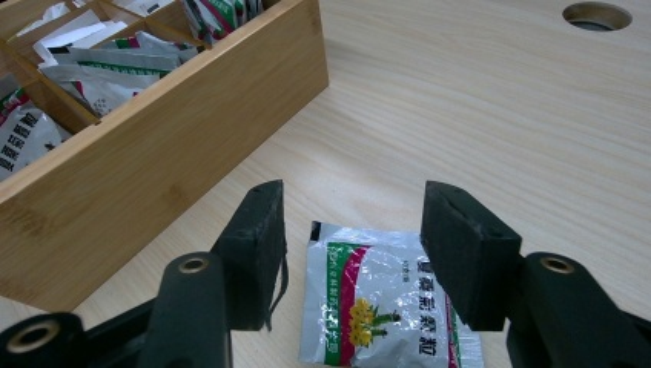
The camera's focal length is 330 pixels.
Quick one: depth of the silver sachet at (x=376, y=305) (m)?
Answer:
0.153 m.
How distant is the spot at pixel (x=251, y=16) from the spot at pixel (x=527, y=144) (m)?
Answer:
0.192 m.
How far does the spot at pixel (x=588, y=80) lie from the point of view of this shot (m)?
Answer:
0.243 m.
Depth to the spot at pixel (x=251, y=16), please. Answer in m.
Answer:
0.202 m.
